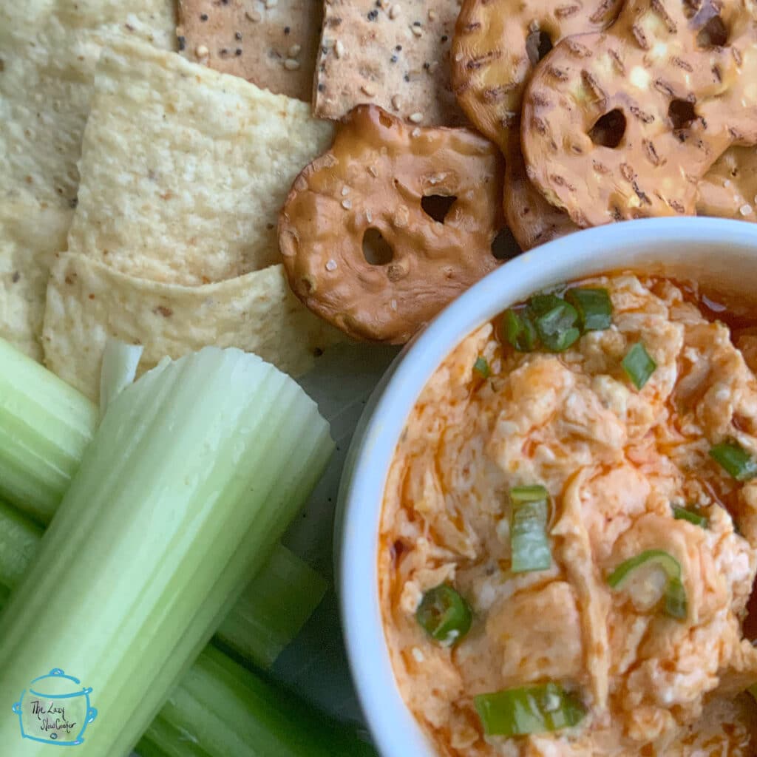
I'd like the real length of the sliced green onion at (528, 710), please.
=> 1.7 cm
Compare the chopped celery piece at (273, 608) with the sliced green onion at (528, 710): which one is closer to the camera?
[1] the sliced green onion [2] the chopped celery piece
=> 1
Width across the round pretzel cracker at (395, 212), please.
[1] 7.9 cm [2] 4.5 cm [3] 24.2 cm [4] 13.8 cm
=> 2
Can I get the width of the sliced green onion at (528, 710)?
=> 0.7 cm
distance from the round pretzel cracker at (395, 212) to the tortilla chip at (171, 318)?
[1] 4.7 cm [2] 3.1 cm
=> 1
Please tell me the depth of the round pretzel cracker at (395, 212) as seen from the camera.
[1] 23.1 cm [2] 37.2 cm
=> 1
